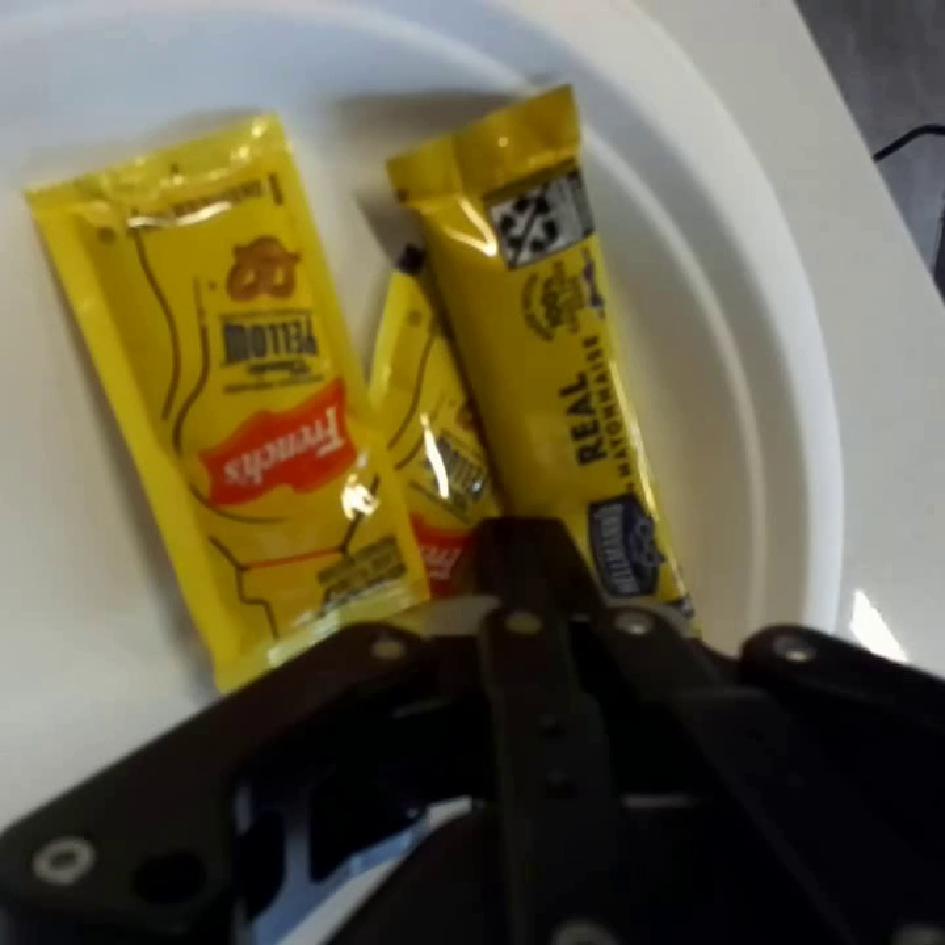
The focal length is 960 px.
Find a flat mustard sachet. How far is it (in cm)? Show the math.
Position in the image: (230, 394)
Edge pixels: (125, 442), (354, 354)
Size in the image = sqrt((354 - 125)^2 + (442 - 354)^2) = 245 px
Actual size ≈ 3.8 cm
Depth = focal length * actual size / size in the image = 960 * 3.8 / 245 = 14.9 cm
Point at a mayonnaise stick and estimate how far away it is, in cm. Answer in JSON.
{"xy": [545, 340], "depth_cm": 15.6}
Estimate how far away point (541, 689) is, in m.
0.105
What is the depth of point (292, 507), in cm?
15.0
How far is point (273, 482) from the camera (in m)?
0.148
